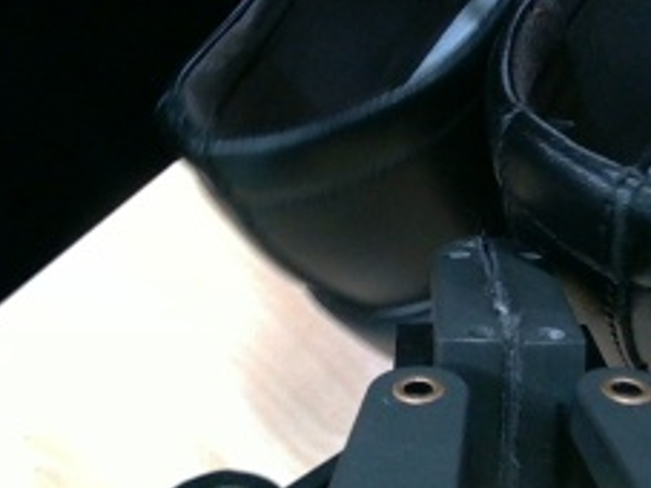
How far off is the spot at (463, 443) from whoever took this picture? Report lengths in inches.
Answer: 2.5 in from the camera.
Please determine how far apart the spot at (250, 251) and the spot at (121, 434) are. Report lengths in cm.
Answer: Roughly 13.2 cm.
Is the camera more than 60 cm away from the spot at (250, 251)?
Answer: no
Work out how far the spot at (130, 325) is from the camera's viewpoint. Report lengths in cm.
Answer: About 42.5 cm from the camera.
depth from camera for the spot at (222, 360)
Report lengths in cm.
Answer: Maybe 36.6 cm.
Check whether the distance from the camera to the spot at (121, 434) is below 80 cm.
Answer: yes
